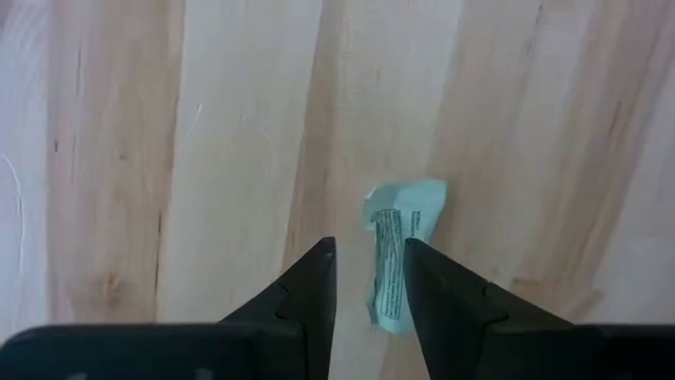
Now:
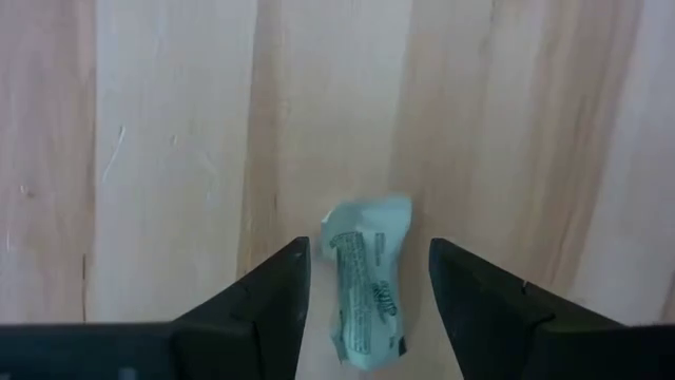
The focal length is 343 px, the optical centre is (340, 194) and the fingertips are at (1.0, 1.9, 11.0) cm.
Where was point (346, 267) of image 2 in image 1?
[384, 240]
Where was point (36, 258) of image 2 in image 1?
[123, 213]
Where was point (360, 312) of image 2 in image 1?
[393, 281]
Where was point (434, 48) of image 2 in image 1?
[479, 46]
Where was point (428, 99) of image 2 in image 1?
[470, 94]
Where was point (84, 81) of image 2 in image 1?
[171, 64]
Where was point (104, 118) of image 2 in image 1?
[185, 96]
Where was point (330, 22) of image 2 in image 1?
[387, 20]
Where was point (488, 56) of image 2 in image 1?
[531, 56]
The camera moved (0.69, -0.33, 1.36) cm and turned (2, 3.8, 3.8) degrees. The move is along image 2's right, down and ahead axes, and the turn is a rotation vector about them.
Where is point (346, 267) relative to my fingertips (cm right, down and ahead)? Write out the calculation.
Match in image 1: (384, 240)
Lens distortion: small
Without the rotation = (384, 240) rotated by (-2, -3.8, -3.8) degrees = (365, 250)
Disparity in x = 365 - 346 = 19 px
Pixels from centre = 365 - 340 = 25 px
Depth = (focal length * move right - pixels from centre * move ahead) / disparity = (343 * 0.69 - 25 * 1.36) / 19 = (236.67 - 34) / 19 = 202.67 / 19 = 10.7 cm
Right of the camera = (x - centre x) * depth / focal length = (346 - 340) * 10.7 / 343 = 0.2 cm
Down from the camera = (y - centre y) * depth / focal length = (267 - 194) * 10.7 / 343 = 2.3 cm
Offset = (right, down, depth) - fingertips = (0.2, 2.3, 10.7) - (1.0, 1.9, 11.0) = (-0.8, 0.4, -0.3) cm
Is that point where the fingertips would close? yes
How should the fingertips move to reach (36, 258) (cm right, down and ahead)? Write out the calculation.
Match in image 1: (123, 213)
Lens distortion: small
Without the rotation = (123, 213) rotated by (-2, -3.8, -3.8) degrees = (91, 242)
Disparity in x = 91 - 36 = 55 px
Pixels from centre = 91 - 340 = -249 px
Depth = (focal length * move right - pixels from centre * move ahead) / disparity = (343 * 0.69 - (-249) * 1.36) / 55 = (236.67 - (-338.64)) / 55 = 575.31 / 55 = 10.5 cm
Right of the camera ≈ -9.5 cm
Down from the camera ≈ 2.0 cm
Offset = (right, down, depth) - fingertips = (-9.5, 2.0, 10.5) - (1.0, 1.9, 11.0) = (-10.5, 0.1, -0.5) cm
Is that point where the fingertips would close? no
